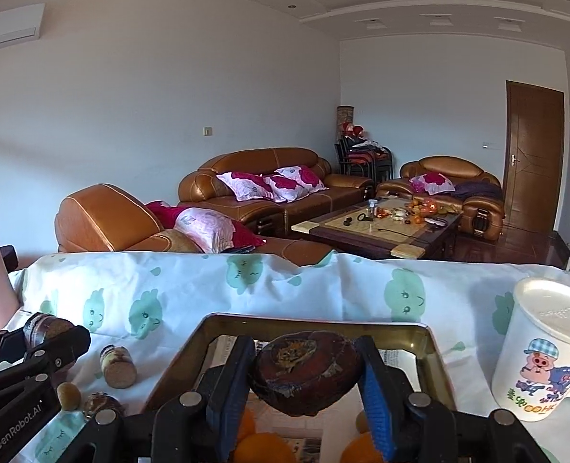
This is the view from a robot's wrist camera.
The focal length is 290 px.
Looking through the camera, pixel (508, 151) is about three hundred seven centimetres away.
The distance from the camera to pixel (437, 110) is three hundred fifty-three centimetres.
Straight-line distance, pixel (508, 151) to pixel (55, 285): four hundred fifty-two centimetres.
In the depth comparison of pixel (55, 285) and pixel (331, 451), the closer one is pixel (331, 451).
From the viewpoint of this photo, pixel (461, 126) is three hundred thirty-nine centimetres away.
